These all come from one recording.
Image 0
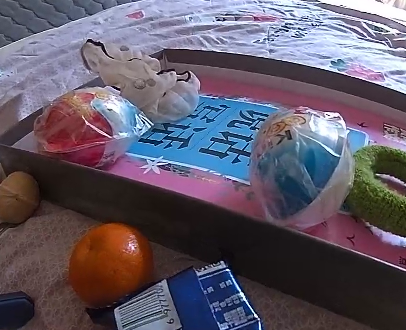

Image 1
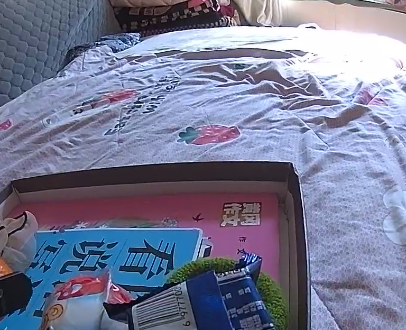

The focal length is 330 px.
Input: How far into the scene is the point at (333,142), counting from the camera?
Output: 36.6 cm
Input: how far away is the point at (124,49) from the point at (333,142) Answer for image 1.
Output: 120.3 cm
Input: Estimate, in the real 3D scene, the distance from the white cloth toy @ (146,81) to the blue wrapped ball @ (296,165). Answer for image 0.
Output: 14.2 cm
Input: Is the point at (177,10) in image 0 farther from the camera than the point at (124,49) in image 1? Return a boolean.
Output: False
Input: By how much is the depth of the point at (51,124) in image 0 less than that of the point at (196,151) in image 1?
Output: 20.2 cm
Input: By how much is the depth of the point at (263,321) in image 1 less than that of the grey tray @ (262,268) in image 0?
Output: 3.4 cm
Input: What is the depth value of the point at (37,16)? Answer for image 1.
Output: 110.0 cm
